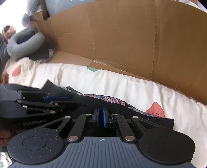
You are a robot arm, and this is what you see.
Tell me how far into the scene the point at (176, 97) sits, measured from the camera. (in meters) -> 0.180 m
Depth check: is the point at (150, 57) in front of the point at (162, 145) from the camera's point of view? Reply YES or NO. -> NO
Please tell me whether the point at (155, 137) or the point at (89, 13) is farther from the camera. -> the point at (89, 13)
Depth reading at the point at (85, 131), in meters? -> 0.070 m
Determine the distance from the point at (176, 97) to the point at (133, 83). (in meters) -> 0.117 m
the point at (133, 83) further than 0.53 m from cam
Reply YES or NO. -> NO
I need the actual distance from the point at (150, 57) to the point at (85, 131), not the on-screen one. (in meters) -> 0.218 m
